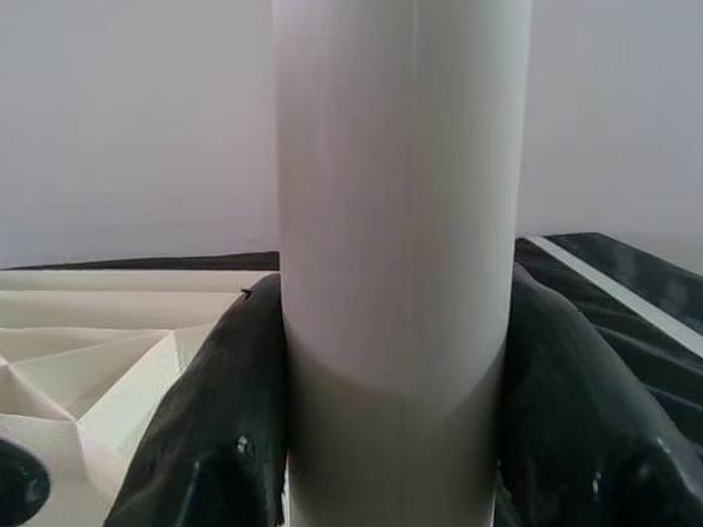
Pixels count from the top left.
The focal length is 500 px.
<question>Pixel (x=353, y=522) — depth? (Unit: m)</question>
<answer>0.074</answer>
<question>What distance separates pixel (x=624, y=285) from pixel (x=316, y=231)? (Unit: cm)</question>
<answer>47.5</answer>
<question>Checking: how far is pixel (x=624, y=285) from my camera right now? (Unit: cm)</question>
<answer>46.5</answer>
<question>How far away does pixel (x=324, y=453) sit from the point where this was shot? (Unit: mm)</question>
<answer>72</answer>
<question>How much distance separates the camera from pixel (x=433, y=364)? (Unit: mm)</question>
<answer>64</answer>
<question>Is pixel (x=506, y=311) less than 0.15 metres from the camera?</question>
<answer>yes</answer>
